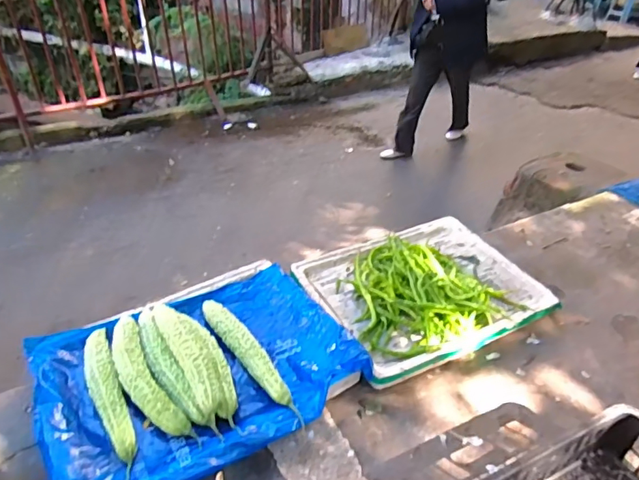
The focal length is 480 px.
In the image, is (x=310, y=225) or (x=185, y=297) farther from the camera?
(x=310, y=225)

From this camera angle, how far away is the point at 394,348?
112.9 centimetres

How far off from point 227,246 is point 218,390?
1.554 metres

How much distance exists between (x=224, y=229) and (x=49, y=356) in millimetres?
1577

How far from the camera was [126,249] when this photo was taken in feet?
7.991

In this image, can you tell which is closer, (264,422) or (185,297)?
(264,422)

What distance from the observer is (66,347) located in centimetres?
105.0

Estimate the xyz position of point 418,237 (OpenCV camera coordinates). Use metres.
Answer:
(0.303, -0.009, 1.470)

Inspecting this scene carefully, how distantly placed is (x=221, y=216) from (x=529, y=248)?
1.643m

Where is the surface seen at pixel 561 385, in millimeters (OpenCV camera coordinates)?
(551, 330, 1098)

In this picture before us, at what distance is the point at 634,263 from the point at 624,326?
0.997 ft

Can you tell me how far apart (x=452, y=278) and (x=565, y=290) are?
1.239 ft

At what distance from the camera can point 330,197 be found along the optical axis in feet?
9.348

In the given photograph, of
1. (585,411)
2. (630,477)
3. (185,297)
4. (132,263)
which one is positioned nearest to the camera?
(630,477)

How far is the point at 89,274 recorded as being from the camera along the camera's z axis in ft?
7.386

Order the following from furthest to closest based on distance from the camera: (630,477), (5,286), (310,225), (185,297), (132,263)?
1. (310,225)
2. (132,263)
3. (5,286)
4. (185,297)
5. (630,477)

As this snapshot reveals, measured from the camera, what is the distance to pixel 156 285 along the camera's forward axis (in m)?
2.203

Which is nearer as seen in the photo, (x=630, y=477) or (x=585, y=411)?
(x=630, y=477)

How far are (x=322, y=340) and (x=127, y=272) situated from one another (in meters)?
1.496

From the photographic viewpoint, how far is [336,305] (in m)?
1.232

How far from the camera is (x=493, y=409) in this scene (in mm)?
1053

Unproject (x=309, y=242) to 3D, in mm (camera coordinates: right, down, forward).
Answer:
(-54, 12, 2577)

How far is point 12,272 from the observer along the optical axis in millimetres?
2175
